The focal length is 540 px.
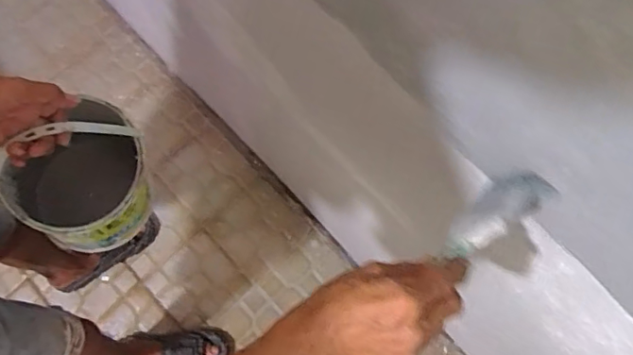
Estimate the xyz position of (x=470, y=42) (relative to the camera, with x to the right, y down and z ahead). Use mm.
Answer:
(115, -101, 408)

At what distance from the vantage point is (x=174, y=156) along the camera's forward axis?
1.447m

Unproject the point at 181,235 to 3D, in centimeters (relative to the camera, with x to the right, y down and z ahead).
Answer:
(-35.3, 15.2, 140.8)

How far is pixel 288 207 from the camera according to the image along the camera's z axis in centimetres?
143.8

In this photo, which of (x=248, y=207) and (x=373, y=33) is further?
(x=248, y=207)

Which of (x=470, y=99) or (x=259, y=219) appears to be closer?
(x=470, y=99)

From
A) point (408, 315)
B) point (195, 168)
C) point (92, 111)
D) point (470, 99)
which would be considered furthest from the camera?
point (195, 168)

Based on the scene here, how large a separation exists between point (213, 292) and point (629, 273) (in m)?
1.058

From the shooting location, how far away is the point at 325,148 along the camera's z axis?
36.05 inches

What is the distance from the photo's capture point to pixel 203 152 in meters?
1.472

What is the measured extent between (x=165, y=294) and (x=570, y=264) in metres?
1.056

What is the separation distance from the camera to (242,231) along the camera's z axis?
4.656 feet

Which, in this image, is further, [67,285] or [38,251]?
[67,285]

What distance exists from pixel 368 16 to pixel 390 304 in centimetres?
25.6

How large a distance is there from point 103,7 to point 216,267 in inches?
32.87

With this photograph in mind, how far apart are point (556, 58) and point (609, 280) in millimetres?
262

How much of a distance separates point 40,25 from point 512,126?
5.068ft

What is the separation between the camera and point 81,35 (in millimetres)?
1541

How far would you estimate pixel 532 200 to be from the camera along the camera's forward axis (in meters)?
0.516

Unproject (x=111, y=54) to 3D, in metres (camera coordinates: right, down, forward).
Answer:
(-0.589, -0.355, 1.522)

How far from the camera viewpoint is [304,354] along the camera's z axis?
41.9 cm

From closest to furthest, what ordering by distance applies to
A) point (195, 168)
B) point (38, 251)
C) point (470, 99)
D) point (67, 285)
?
point (470, 99) → point (38, 251) → point (67, 285) → point (195, 168)

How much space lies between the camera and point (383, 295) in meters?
0.411
